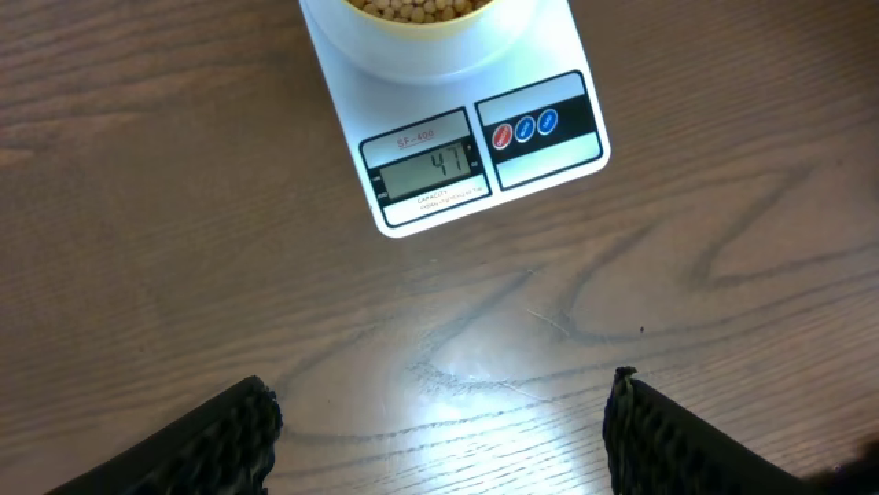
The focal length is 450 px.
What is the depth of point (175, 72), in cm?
28.5
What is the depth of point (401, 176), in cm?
26.9
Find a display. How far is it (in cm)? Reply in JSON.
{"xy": [441, 165], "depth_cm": 26.9}
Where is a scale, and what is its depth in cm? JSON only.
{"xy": [474, 132], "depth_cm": 26.7}
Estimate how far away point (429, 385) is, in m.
0.292
